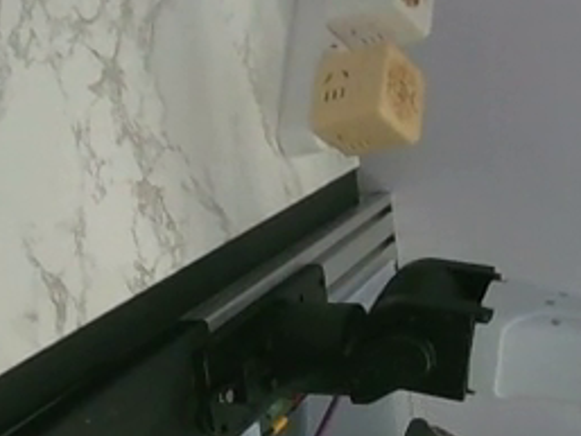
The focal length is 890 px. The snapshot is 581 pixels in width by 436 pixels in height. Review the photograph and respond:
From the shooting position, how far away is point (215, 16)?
57.6 centimetres

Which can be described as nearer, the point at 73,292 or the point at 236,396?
the point at 73,292

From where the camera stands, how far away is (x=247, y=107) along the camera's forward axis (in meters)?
0.61

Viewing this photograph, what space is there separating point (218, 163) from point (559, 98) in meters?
0.37

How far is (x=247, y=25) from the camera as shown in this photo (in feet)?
2.03

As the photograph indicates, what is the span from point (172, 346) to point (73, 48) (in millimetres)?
176

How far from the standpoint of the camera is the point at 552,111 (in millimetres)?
815

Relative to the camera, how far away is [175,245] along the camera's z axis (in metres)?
0.52

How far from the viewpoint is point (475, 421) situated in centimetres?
90.8

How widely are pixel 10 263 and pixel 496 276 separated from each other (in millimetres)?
300

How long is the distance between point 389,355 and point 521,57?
381 mm

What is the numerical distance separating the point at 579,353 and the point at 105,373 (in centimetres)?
25.9

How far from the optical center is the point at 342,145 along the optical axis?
64.6cm

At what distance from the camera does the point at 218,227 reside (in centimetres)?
56.9

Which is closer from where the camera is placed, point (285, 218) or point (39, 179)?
point (39, 179)

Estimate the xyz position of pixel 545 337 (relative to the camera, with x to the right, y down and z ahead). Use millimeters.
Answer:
(140, 67, 509)

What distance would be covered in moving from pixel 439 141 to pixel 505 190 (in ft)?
0.24

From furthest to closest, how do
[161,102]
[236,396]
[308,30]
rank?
[308,30], [236,396], [161,102]

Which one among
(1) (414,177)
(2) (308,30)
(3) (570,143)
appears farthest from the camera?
(1) (414,177)

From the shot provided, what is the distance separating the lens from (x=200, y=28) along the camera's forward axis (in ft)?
1.83

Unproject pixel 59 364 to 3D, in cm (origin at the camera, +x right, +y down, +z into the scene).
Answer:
(-11.2, 7.1, 41.9)

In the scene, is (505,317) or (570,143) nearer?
(505,317)

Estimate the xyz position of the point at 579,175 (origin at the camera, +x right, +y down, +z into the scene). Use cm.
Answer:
(24.8, -3.5, 81.9)
